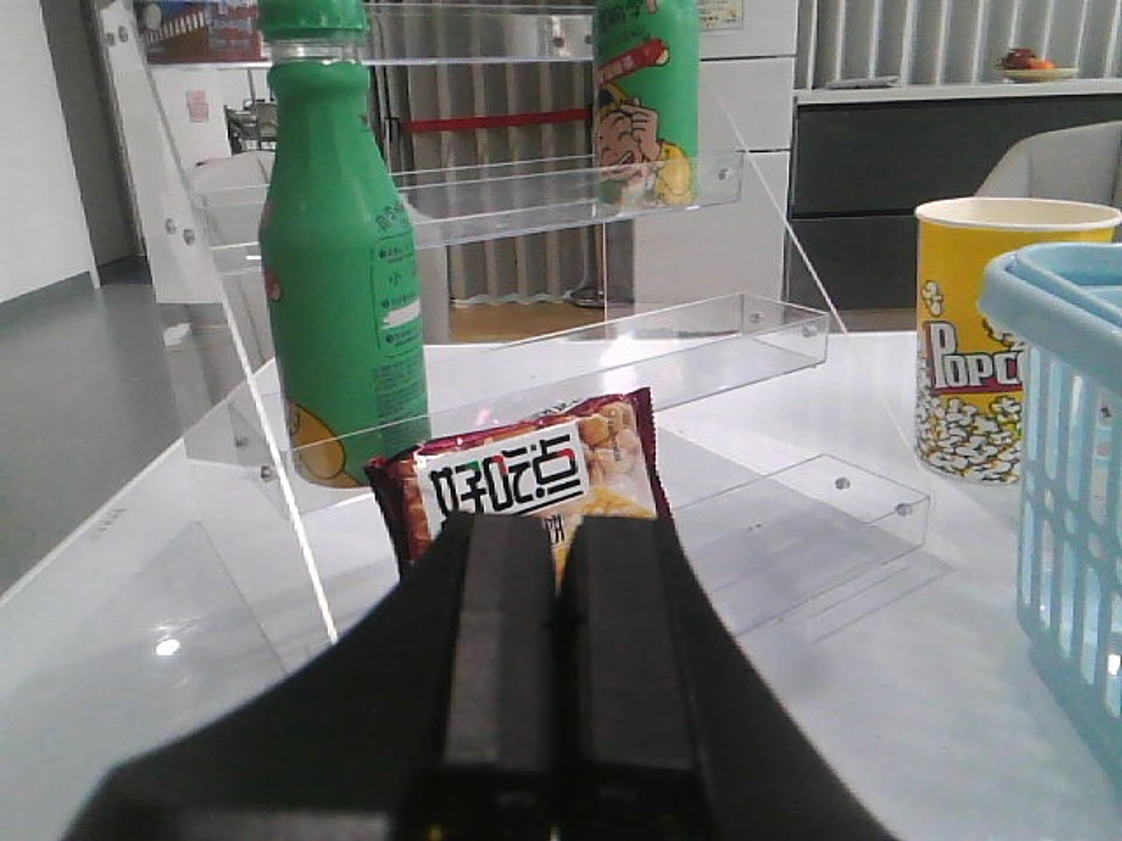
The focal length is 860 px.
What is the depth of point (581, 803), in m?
0.069
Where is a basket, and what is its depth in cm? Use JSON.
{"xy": [1049, 293], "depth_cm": 32.6}
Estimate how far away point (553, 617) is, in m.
0.092
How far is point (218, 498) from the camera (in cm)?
60.5
